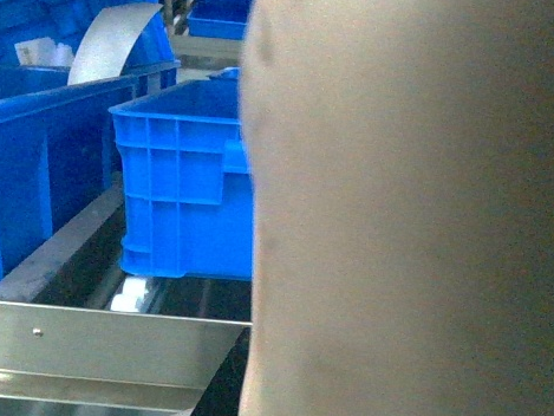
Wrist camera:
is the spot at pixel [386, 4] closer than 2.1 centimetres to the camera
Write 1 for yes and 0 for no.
0

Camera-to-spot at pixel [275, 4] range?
approximately 6.3 centimetres

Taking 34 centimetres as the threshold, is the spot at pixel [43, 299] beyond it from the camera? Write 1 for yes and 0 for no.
1

